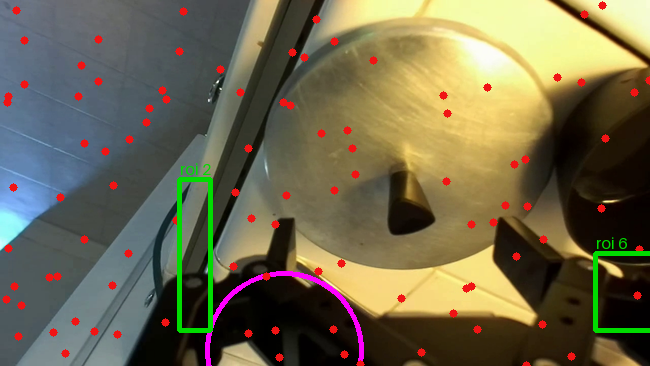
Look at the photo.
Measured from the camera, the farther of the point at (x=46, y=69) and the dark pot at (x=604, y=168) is the point at (x=46, y=69).
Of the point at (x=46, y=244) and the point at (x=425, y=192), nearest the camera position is the point at (x=425, y=192).
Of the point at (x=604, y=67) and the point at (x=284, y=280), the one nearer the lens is the point at (x=284, y=280).
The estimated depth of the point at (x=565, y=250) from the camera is 250 mm.
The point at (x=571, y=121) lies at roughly 187 mm from the camera.
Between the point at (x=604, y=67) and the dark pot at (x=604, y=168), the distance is 60 mm.
